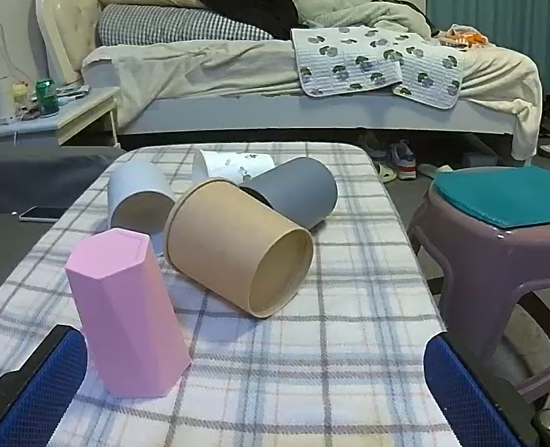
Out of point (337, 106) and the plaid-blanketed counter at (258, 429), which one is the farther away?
point (337, 106)
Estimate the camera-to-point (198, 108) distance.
150.8cm
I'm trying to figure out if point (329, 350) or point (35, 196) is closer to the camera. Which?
point (329, 350)
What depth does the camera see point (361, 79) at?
144.0cm
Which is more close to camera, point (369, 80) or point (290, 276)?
point (290, 276)
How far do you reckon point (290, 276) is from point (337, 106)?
130.7cm
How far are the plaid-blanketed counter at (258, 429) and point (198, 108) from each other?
143.9cm
